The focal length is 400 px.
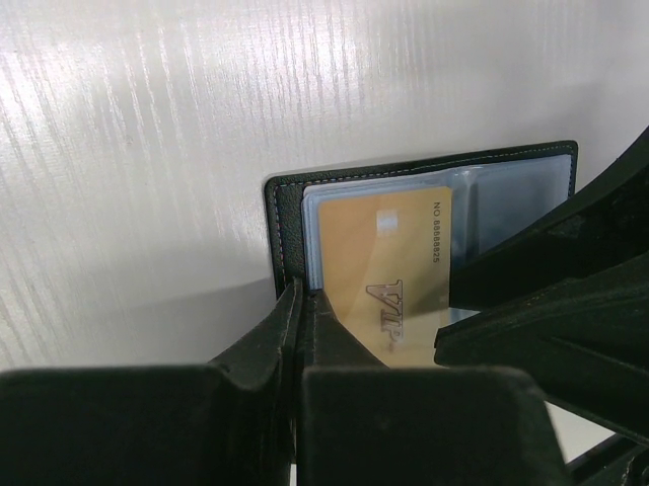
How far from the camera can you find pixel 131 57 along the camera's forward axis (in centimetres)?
11.2

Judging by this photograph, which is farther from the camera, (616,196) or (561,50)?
(561,50)

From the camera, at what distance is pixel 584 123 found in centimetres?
19.3

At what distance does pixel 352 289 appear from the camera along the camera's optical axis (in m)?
0.151

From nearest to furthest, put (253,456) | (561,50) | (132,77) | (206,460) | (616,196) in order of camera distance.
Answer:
(206,460) → (253,456) → (132,77) → (616,196) → (561,50)

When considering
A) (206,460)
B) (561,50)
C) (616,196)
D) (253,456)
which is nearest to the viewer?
(206,460)

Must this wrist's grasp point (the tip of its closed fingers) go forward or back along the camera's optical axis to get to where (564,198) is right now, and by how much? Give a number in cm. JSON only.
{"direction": "forward", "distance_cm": 3.6}

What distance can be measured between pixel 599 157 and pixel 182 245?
0.208 meters

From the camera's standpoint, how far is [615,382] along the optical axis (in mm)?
122

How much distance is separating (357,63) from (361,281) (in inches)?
3.11

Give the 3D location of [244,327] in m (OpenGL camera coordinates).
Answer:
(-0.031, -0.030, -0.148)

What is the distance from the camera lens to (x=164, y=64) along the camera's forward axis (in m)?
0.116

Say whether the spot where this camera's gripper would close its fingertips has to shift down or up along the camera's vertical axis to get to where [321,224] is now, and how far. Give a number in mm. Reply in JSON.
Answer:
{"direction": "up", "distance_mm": 27}

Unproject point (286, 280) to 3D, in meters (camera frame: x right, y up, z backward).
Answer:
(-0.015, -0.012, -0.146)

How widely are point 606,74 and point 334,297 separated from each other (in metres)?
0.174

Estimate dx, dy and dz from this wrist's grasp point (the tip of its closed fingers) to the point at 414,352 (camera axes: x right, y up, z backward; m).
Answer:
(0.043, -0.026, -0.019)

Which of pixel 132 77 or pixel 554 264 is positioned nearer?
pixel 132 77

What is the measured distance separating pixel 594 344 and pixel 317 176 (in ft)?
0.339

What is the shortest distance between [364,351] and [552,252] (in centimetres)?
10.3

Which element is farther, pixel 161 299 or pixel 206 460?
pixel 161 299

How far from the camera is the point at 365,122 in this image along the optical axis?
0.146 meters

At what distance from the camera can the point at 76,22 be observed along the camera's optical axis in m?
0.105

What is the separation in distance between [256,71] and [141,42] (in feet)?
0.110

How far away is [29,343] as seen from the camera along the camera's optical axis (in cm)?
12.1

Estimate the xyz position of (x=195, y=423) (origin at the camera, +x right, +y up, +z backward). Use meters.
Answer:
(-0.011, -0.015, -0.033)

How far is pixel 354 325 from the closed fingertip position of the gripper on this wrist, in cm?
2.1

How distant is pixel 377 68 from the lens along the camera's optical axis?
14.3 cm
